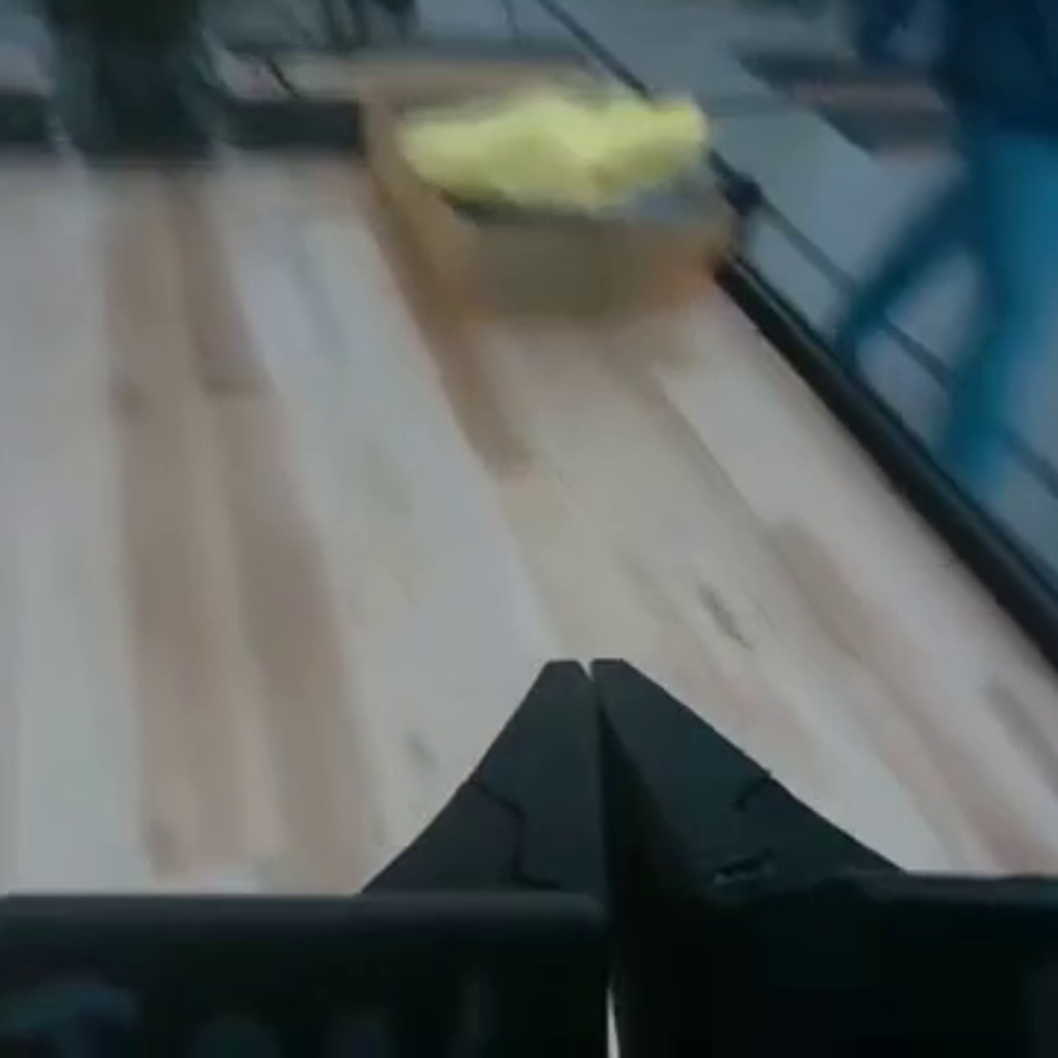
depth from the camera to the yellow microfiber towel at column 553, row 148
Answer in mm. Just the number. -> 527
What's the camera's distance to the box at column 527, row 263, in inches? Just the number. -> 21.9
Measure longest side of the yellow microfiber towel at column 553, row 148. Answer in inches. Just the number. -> 7.0
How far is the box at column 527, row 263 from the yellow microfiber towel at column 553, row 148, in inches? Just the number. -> 2.5
